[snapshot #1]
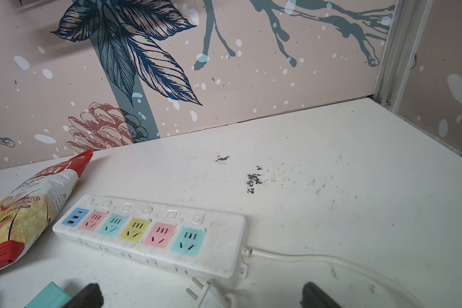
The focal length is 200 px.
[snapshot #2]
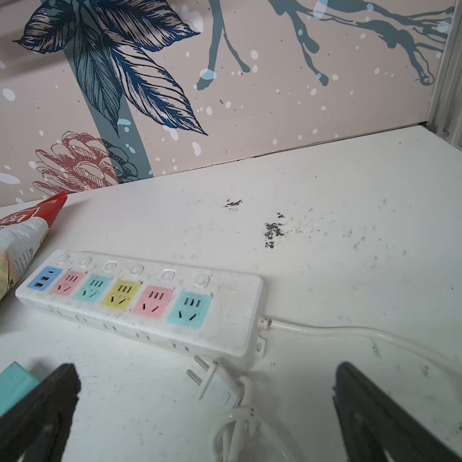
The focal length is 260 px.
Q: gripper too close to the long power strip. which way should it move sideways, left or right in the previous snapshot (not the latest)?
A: Right.
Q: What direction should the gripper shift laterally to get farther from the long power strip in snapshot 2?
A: Right.
